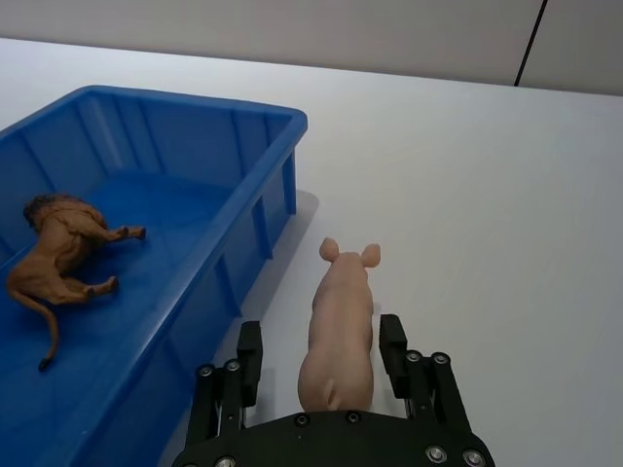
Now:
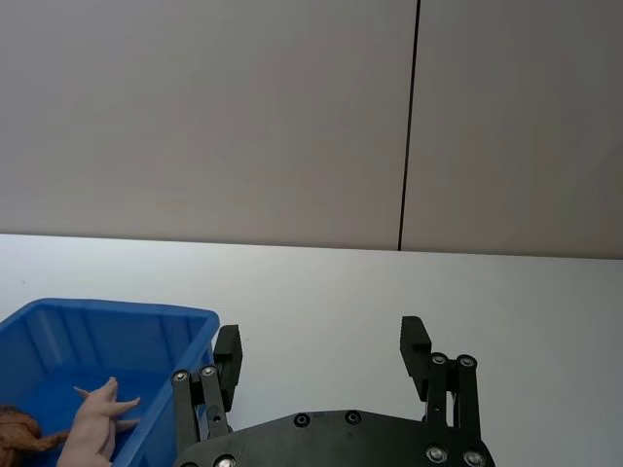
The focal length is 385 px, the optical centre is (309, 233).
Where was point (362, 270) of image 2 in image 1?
[466, 103]
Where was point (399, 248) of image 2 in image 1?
[516, 83]
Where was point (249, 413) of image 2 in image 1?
[333, 237]
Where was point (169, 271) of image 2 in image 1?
[234, 88]
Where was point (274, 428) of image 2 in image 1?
on the gripper
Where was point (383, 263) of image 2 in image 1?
[492, 96]
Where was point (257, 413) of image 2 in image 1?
[342, 237]
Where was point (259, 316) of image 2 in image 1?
[340, 140]
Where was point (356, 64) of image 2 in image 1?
out of view
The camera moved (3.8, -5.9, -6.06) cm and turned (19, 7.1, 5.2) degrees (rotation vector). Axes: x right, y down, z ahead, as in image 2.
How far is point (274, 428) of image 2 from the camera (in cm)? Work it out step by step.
Match in image 1: it moves with the camera, so can't triangulate
Depth by eye ~ 11.2 cm
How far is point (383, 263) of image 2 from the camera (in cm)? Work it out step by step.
Match in image 1: (492, 96)
Lens distortion: small
Without the rotation = (492, 96) rotated by (-19, -7.1, -5.2) degrees = (421, 220)
Parallax in y = 220 - 263 = -43 px
Pixels from centre = 220 - 233 = -13 px
Depth = (focal length * move down - pixels from centre * move ahead) / parallax = (385 * (-5.9) - (-13) * (-6.06)) / (-43) = (-2271.5 - 78.78) / (-43) = -2350.28 / (-43) = 54.7 cm
